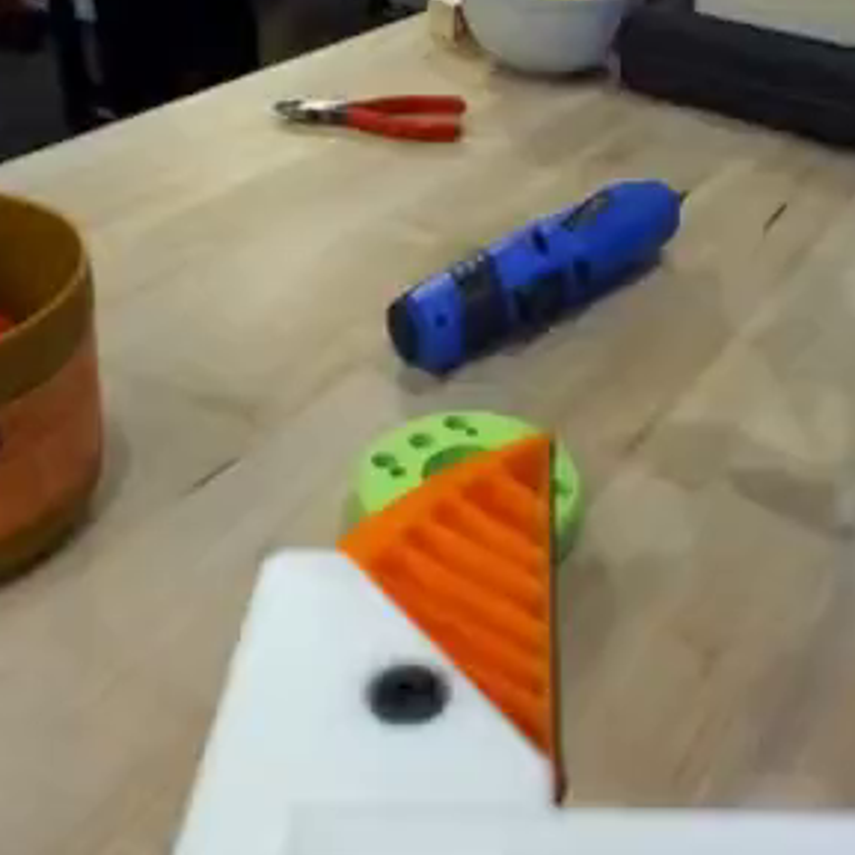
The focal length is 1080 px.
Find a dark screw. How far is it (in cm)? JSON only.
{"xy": [408, 693], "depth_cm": 13.5}
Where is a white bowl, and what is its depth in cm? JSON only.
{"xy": [544, 34], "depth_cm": 82.9}
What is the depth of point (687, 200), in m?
0.700
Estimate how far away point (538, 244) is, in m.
0.545
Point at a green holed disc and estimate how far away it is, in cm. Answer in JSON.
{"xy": [446, 434], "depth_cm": 44.0}
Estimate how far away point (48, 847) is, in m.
0.306
